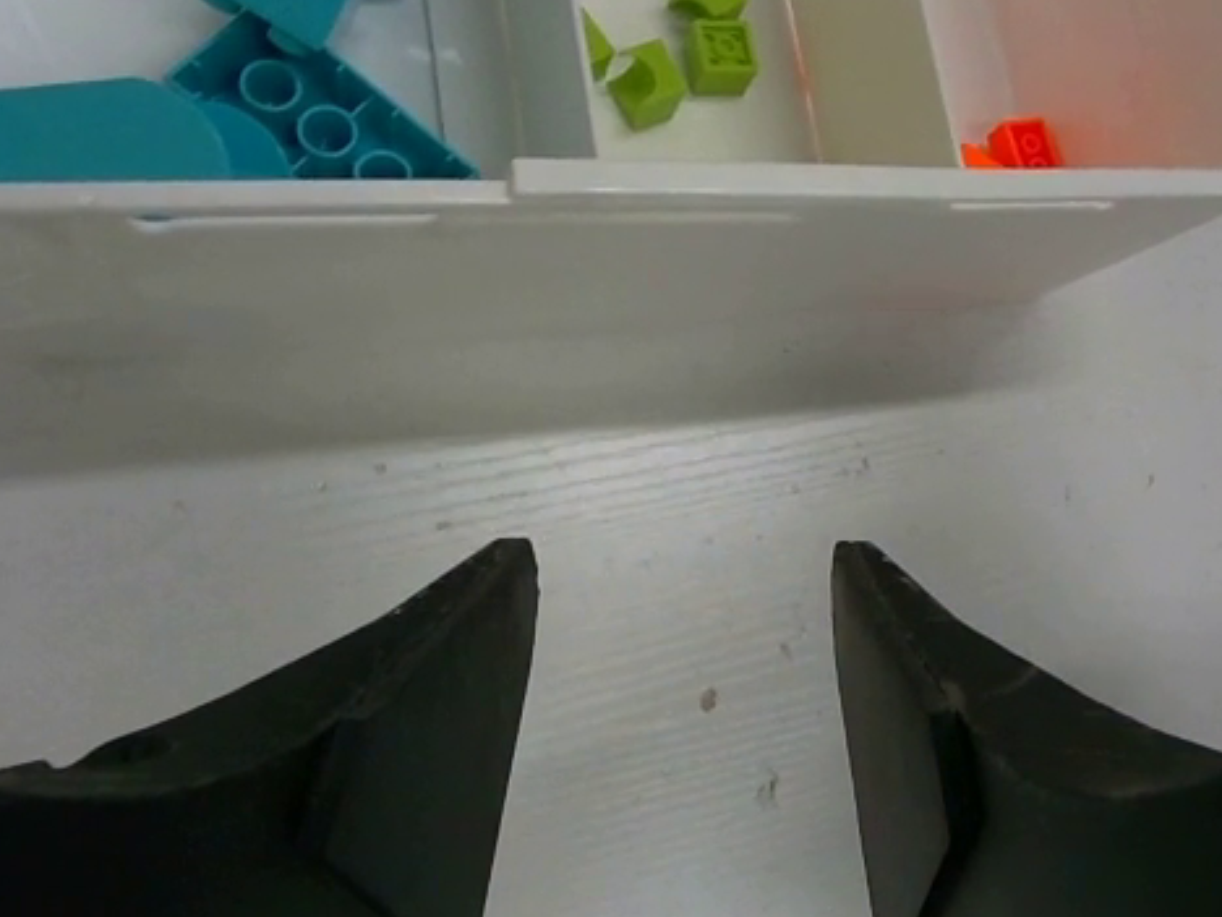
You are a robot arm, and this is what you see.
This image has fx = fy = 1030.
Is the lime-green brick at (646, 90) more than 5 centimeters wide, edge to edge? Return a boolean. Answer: False
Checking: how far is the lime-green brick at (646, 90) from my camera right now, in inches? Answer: Approximately 10.7 inches.
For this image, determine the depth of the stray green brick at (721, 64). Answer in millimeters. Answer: Approximately 284 millimeters.
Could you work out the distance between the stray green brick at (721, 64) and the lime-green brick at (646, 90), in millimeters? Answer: Approximately 26 millimeters.
